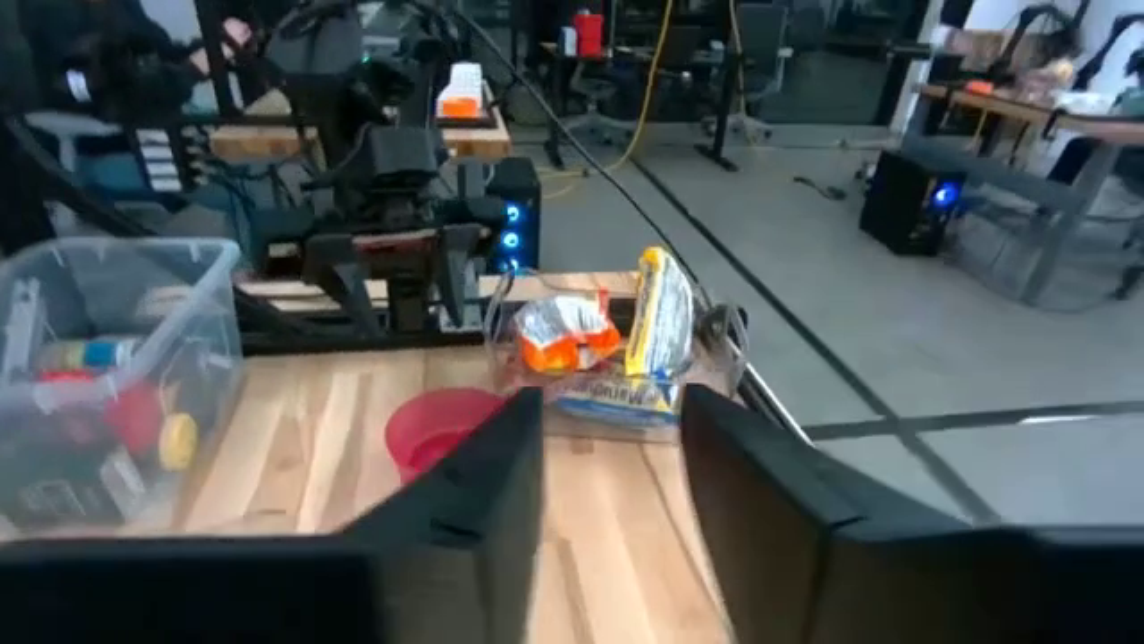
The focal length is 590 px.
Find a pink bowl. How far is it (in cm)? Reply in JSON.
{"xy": [435, 419], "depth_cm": 57.1}
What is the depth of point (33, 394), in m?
0.38
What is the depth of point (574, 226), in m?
3.37
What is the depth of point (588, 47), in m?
3.89
